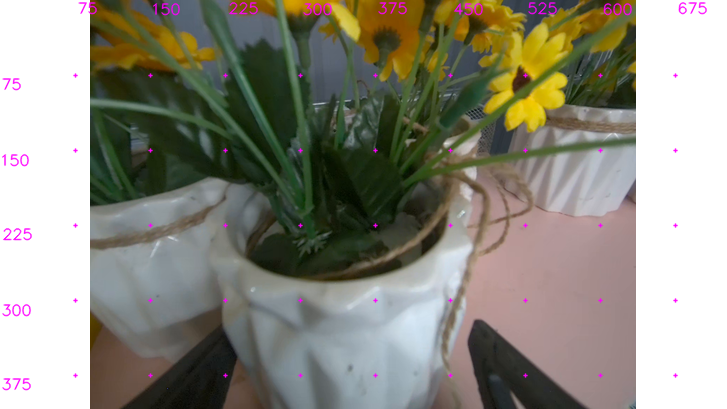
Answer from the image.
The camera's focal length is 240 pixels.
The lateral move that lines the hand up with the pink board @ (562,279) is 13.1cm to the right.
